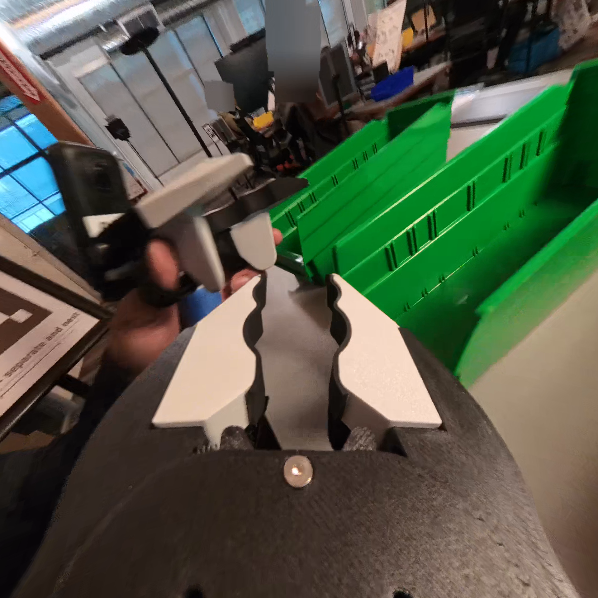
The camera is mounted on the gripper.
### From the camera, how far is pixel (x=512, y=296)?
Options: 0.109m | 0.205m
0.109m

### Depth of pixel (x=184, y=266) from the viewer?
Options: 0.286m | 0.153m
0.153m

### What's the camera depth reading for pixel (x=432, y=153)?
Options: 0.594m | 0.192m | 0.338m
0.338m

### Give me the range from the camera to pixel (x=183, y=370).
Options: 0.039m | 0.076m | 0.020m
0.076m

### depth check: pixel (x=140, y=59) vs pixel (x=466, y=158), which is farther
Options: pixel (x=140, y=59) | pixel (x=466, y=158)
pixel (x=140, y=59)

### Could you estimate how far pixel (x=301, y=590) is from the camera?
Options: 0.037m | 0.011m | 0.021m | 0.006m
0.037m

